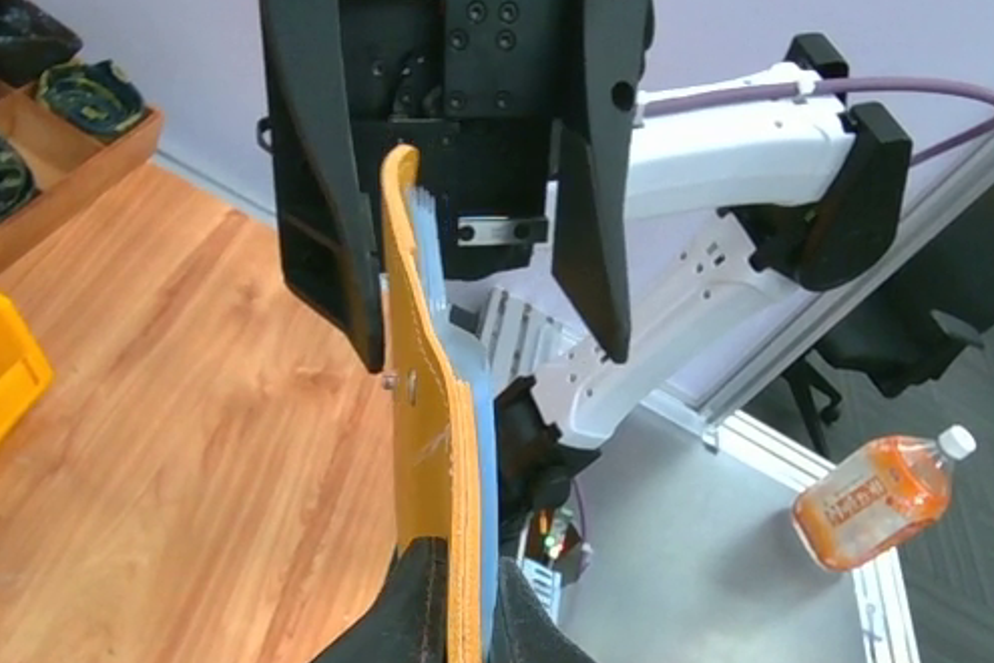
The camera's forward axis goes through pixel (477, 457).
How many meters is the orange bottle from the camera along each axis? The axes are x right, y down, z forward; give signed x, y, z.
(0.418, 0.044, 0.900)
